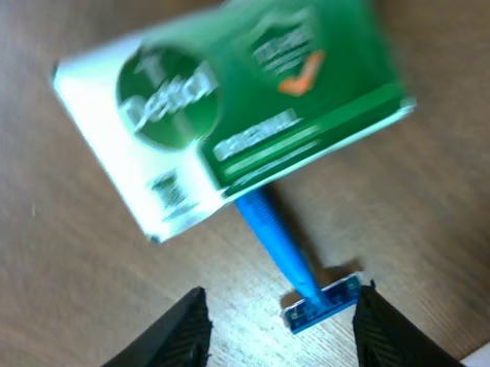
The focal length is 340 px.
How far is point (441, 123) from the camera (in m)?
0.136
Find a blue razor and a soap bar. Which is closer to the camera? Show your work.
Blue razor: pixel (323, 302), depth: about 14.9 cm
Soap bar: pixel (229, 93), depth: about 8.8 cm
Compare the depths: 8.8 < 14.9
Answer: soap bar
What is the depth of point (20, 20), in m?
0.109
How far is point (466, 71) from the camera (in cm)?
12.9
